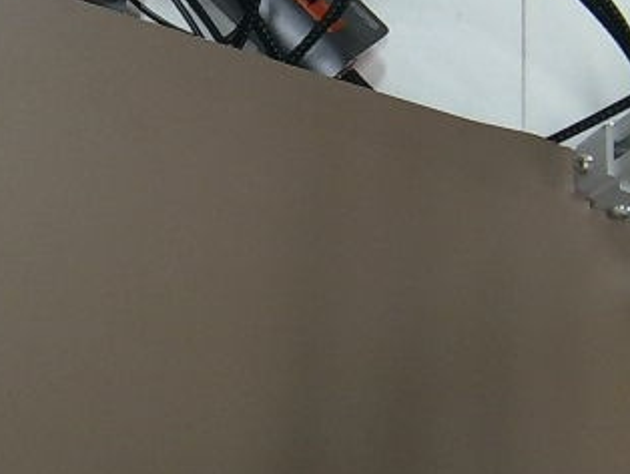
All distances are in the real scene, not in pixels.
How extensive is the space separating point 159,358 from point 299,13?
0.226 metres

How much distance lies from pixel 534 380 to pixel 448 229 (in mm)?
72

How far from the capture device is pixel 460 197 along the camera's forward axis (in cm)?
41.9

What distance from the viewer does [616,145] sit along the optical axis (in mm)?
427

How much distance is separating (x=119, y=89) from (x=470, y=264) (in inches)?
6.51

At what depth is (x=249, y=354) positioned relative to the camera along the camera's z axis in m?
0.351

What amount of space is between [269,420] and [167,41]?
16.6cm

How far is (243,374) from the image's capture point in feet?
1.138

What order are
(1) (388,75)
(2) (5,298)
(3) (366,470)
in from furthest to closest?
(1) (388,75) → (3) (366,470) → (2) (5,298)

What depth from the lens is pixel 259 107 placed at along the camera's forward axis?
0.399 m

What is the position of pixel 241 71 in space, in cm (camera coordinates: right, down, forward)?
(-3.2, -7.2, 40.3)

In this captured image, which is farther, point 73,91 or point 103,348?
point 73,91

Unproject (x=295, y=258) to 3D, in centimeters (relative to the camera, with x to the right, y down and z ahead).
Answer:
(-0.8, 0.8, 37.5)

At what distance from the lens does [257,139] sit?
39.2 cm

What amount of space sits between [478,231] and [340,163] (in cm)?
6.8

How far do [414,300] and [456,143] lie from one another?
0.272 feet

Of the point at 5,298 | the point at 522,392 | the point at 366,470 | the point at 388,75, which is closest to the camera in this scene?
the point at 5,298

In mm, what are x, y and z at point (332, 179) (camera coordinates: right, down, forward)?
(7, -24, 398)

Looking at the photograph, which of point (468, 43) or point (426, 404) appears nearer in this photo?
point (426, 404)

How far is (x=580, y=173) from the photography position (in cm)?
44.1

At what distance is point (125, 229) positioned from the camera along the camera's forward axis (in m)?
0.352

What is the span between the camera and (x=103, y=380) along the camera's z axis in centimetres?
32.6

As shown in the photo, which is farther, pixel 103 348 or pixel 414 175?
pixel 414 175
